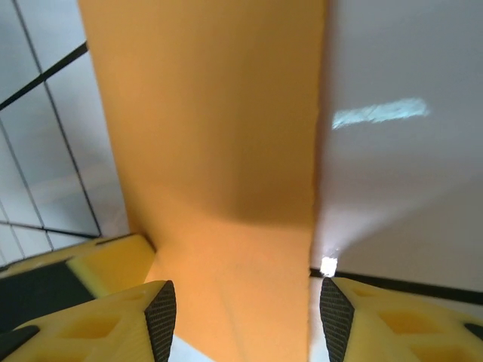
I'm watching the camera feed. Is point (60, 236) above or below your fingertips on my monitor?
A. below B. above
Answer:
B.
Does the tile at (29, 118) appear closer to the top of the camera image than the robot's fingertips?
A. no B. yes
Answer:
B.
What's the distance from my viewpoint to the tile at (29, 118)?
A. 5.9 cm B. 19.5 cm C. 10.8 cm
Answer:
B.
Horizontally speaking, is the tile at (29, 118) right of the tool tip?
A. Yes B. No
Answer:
B.
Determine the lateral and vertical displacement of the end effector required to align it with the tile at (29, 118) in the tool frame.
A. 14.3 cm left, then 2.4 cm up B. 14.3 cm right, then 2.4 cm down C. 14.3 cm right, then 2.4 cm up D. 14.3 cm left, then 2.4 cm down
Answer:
A.
